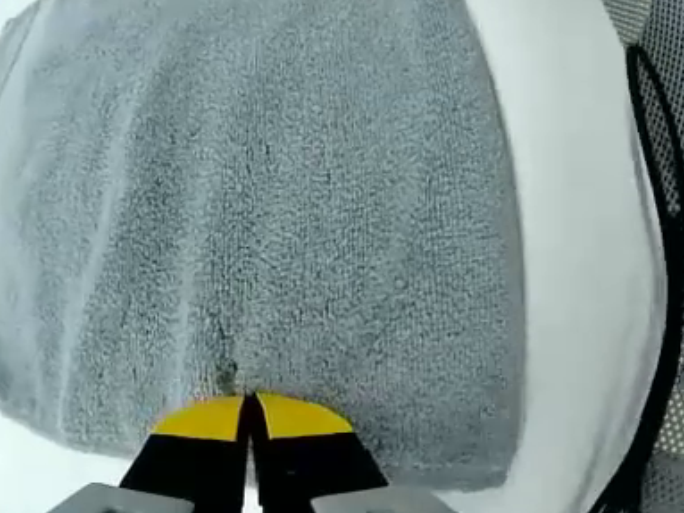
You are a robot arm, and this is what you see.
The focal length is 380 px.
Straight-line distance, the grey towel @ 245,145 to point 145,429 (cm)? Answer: approximately 12.1 centimeters
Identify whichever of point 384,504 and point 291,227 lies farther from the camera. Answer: point 291,227
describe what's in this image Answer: A gripper with yellow and black fingertips is at a grey towel lying on a smooth white surface, with a black cord and grey mesh material along the right side.
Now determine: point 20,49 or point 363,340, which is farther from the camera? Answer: point 20,49
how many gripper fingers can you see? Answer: Two
